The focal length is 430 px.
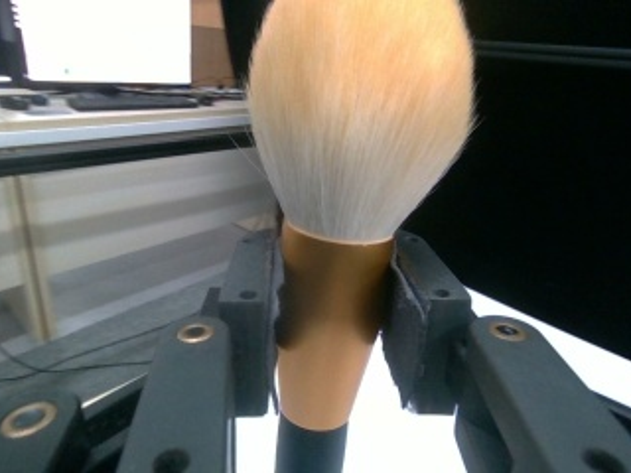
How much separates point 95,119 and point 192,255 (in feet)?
3.01

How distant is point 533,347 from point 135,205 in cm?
154.6

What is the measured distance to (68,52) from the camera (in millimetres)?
1367

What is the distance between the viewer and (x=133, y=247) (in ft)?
4.98

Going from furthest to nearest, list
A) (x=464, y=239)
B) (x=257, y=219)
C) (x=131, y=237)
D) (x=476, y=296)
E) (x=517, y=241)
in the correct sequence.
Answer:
(x=257, y=219) → (x=131, y=237) → (x=464, y=239) → (x=517, y=241) → (x=476, y=296)

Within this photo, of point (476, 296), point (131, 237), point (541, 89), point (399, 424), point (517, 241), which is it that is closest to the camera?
point (399, 424)

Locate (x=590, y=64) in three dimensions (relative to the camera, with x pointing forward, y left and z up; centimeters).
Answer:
(103.9, -64.0, 40.4)

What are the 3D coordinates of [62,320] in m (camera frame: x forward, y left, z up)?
(1.475, 0.914, -0.302)

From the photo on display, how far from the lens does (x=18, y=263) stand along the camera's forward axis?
1213mm

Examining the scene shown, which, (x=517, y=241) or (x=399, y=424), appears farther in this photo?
(x=517, y=241)

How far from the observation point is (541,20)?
3.592ft

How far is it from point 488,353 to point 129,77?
1.76 metres

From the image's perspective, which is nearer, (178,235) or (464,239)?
(464,239)

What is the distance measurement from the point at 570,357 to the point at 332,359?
540 millimetres

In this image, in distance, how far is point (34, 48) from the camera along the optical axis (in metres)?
1.29

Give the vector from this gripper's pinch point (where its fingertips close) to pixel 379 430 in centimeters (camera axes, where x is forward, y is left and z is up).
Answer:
(28.2, -5.6, -17.1)

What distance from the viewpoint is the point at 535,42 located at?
1.11m

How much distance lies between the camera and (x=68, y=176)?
48.99 inches

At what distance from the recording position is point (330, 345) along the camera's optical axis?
0.09 m

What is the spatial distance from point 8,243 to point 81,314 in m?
0.44

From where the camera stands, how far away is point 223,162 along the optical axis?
1693 millimetres

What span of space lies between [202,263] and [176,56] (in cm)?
90.2

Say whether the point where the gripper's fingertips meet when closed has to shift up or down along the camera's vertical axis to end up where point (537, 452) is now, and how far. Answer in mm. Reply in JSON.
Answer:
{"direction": "down", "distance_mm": 17}

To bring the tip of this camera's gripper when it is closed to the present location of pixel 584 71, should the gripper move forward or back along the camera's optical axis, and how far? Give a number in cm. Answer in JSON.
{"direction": "forward", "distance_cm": 93.9}

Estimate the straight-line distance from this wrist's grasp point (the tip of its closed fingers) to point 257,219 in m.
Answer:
1.88

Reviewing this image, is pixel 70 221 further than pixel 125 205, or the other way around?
pixel 125 205

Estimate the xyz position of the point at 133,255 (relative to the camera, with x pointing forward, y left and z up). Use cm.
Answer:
(194.7, 85.6, -8.8)
